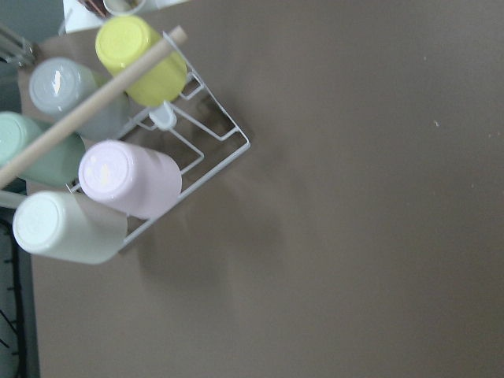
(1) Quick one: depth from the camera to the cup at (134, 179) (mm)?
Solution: About 319 millimetres
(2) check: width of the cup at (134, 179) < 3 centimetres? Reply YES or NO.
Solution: NO
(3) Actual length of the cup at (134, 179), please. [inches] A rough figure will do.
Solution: About 4 inches
